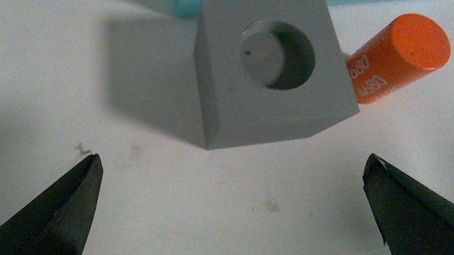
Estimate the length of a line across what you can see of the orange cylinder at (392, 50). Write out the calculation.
Real size ≈ 4.3 cm
Endpoints: (382, 30), (409, 83)
Apparent size = √((409 − 382)² + (83 − 30)²) = 59 px
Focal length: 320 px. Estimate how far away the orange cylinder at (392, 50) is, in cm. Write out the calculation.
Distance from the camera = focal length × real size / apparent size = 320 × 4.3 / 59 = 23.3 cm
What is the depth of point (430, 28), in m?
0.23
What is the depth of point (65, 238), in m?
0.08
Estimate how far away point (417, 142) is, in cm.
28.2
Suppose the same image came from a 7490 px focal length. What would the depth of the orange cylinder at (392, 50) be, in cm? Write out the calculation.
Distance from the camera = focal length × real size / apparent size = 7490 × 4.3 / 59 = 545.9 cm
